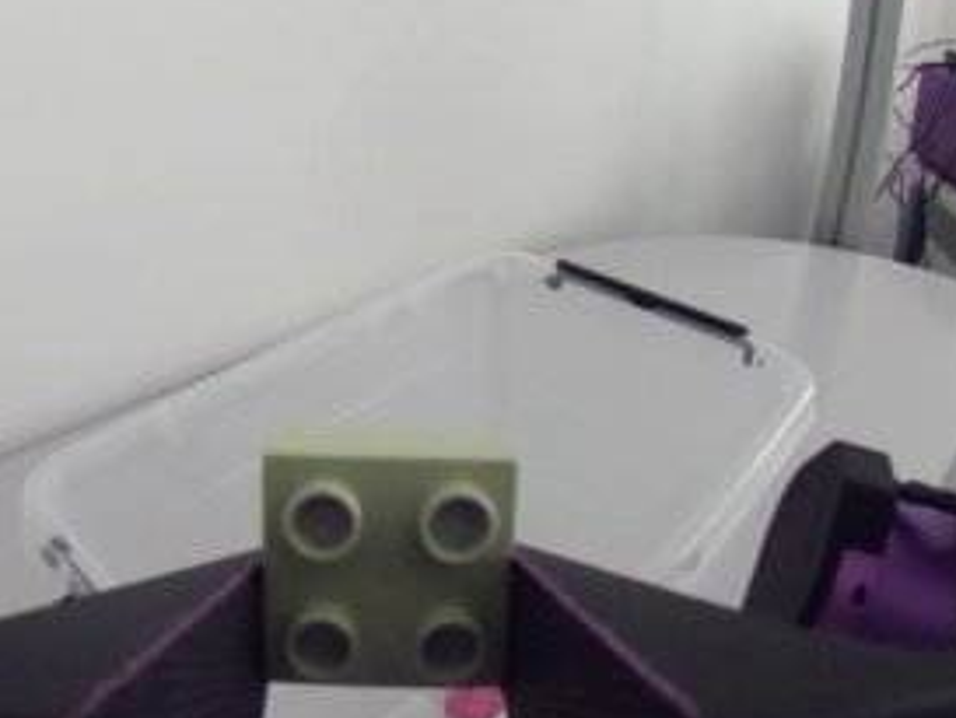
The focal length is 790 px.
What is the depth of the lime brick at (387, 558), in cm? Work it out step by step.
True span ≈ 3.3 cm
Endpoints: (382, 684), (392, 435)
Span in the image = √((392 − 382)² + (684 − 435)²) = 249 px
Distance from the camera = focal length × true span / span in the image = 790 × 3.3 / 249 = 10.5 cm
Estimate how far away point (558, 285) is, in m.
0.398
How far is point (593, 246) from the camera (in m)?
0.868
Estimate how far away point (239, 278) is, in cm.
64.3
